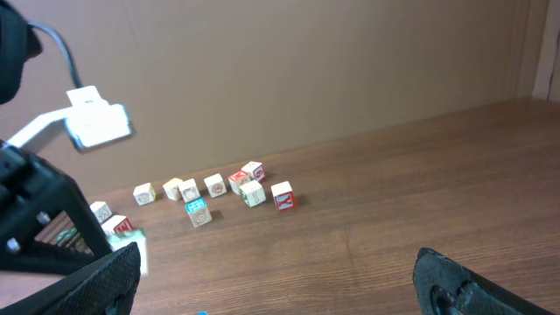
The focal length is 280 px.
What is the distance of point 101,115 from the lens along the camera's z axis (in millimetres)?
203

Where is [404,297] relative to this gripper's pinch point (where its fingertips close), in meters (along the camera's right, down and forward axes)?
(0.121, 0.099, 0.172)

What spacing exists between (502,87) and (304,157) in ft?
1.487

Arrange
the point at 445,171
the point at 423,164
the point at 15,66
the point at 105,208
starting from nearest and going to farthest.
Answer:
the point at 15,66 < the point at 445,171 < the point at 423,164 < the point at 105,208

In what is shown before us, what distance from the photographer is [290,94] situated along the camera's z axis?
0.593 meters

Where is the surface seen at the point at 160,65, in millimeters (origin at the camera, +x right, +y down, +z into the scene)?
(-231, -181, 558)

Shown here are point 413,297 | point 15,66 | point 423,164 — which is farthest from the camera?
point 423,164

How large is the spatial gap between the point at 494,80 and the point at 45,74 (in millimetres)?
921

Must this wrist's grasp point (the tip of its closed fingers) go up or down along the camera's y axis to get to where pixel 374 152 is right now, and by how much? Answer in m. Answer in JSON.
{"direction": "up", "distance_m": 0.043}

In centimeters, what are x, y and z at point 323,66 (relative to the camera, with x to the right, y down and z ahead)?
(9.3, -18.1, 57.1)

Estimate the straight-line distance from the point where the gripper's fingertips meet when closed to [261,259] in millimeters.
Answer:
278

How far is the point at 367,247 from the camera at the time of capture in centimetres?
33.2

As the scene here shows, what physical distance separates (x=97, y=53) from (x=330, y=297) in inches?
23.12

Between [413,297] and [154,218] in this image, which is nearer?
[413,297]

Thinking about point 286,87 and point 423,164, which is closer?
point 423,164

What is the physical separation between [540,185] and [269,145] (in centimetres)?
45.6

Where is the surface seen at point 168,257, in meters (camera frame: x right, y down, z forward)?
(-0.155, 0.144, 0.402)

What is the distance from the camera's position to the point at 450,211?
351 millimetres

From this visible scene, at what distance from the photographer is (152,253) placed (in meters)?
0.419

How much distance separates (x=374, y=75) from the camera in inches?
22.90

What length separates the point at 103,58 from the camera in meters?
0.548

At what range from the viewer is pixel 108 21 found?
521mm

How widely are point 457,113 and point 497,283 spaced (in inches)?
17.59

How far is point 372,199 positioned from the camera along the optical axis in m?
0.410

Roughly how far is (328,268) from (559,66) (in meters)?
0.621

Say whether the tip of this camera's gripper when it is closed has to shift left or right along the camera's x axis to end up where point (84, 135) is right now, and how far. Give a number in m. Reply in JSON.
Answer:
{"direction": "left", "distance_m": 0.134}

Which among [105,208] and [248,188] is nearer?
[248,188]
